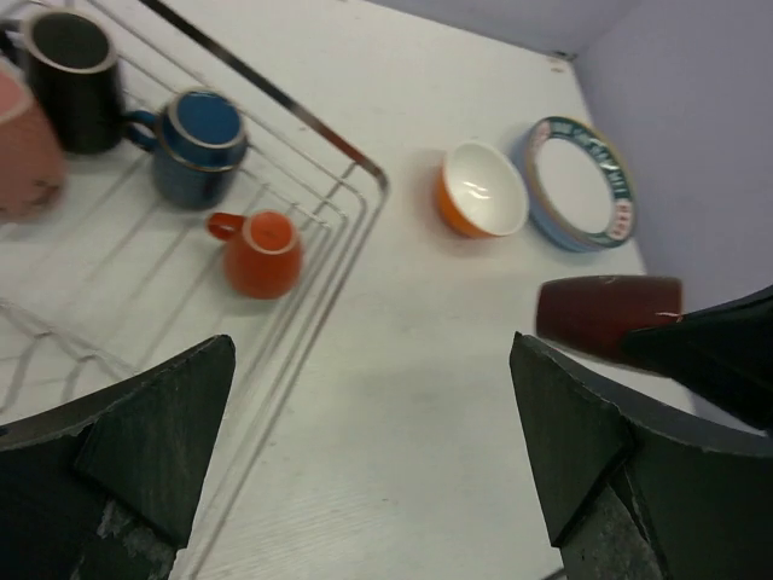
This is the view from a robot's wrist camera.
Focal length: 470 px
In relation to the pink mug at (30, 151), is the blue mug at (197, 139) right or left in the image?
right
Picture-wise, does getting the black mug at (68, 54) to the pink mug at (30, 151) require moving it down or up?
down
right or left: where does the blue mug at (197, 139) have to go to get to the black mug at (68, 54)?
left
